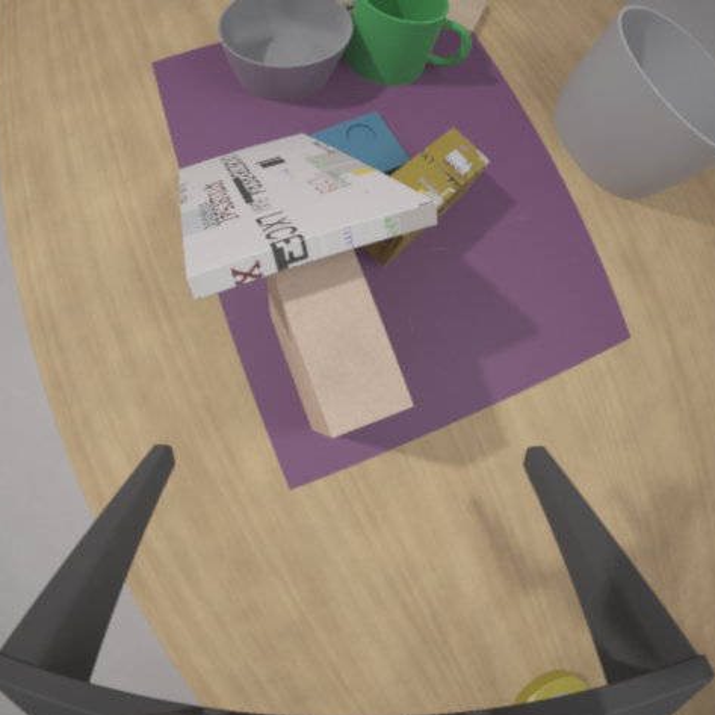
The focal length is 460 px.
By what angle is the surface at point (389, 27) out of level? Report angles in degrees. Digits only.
90

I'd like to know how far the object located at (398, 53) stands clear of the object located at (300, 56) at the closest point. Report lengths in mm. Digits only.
6

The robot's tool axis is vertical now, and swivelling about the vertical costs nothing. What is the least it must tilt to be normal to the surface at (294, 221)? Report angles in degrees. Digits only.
46

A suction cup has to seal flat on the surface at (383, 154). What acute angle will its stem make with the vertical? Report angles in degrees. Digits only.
0

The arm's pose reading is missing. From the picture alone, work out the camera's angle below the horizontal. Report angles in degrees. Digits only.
78

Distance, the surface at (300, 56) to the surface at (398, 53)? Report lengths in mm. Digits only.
110

